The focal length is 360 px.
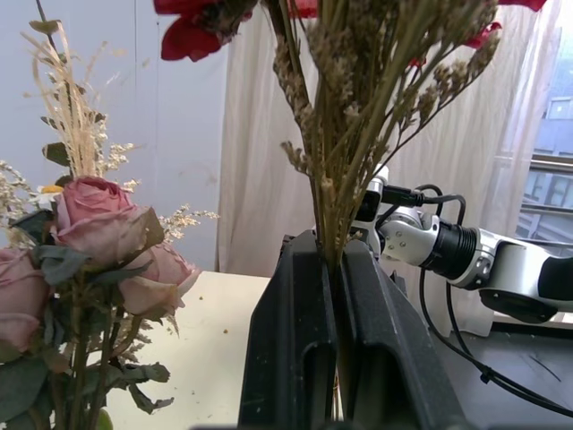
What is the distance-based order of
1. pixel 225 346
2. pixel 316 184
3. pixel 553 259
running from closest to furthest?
pixel 316 184 < pixel 553 259 < pixel 225 346

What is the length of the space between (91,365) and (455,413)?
0.603 feet

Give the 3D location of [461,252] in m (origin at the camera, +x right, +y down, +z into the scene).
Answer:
(0.184, 0.037, 0.371)

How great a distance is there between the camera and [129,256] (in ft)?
0.500

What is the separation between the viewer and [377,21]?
0.225 feet

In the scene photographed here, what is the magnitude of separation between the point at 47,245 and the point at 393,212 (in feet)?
1.026

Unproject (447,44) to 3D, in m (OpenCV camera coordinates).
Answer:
(0.034, -0.037, 0.075)

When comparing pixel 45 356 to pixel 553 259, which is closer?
pixel 45 356

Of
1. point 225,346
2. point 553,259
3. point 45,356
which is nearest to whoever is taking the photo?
point 45,356

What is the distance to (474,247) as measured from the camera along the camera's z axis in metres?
0.370

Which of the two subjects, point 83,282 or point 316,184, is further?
point 83,282

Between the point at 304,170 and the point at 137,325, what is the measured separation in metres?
0.153

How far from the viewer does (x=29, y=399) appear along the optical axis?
151 millimetres

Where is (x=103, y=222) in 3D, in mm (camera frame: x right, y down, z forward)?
(-74, 2, 143)

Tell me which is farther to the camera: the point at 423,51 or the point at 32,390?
the point at 32,390

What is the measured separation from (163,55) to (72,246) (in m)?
0.085

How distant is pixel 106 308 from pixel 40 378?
3.7 centimetres

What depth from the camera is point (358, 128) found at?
0.072 metres

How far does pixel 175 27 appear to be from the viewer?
0.093 metres

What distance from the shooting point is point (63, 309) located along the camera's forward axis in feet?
0.507

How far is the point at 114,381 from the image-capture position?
19.1 centimetres

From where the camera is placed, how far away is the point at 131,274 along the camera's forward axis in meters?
0.156

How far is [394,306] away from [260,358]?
0.027 m
